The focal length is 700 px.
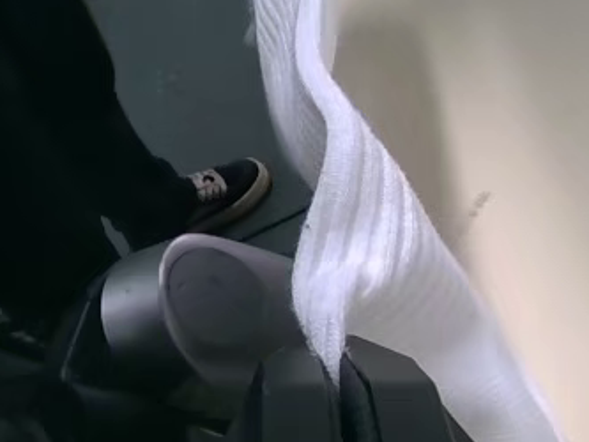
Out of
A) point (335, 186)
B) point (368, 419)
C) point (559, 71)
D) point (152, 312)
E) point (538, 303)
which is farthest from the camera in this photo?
point (152, 312)

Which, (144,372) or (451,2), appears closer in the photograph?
(451,2)

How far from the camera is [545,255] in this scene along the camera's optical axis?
0.18 m

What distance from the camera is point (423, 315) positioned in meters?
0.11

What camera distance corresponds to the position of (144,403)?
30.6cm

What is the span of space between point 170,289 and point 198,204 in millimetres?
670

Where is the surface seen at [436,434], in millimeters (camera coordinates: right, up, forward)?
(14, -21, 67)

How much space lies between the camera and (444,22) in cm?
23.5

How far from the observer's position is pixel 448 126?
0.690ft

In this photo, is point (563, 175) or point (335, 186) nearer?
point (335, 186)

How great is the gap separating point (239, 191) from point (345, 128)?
0.93 metres

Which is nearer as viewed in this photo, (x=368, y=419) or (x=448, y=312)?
(x=368, y=419)

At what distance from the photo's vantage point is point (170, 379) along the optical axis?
335mm

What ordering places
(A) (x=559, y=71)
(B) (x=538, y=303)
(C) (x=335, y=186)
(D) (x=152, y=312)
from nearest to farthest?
(C) (x=335, y=186) → (B) (x=538, y=303) → (A) (x=559, y=71) → (D) (x=152, y=312)

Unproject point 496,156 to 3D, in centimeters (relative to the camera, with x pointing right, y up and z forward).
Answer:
(5.7, 1.8, 19.9)

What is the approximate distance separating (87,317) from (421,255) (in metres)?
0.28

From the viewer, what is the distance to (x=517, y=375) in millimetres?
129

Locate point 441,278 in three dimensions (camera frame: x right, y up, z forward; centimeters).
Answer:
(2.3, -0.9, 10.8)

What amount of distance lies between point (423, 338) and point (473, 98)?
123 millimetres

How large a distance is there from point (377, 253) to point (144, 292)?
0.26 m

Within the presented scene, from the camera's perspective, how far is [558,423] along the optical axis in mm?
152

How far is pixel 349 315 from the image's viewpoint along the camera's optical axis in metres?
0.10

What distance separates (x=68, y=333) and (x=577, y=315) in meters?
0.26
